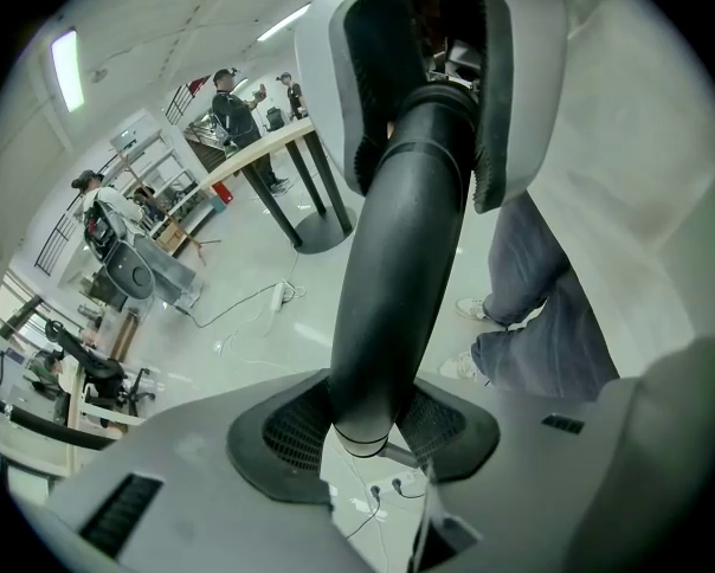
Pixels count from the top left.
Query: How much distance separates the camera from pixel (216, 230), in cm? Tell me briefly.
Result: Roughly 217 centimeters.
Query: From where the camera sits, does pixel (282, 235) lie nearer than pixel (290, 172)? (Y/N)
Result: Y
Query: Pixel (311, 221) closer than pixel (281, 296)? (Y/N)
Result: N
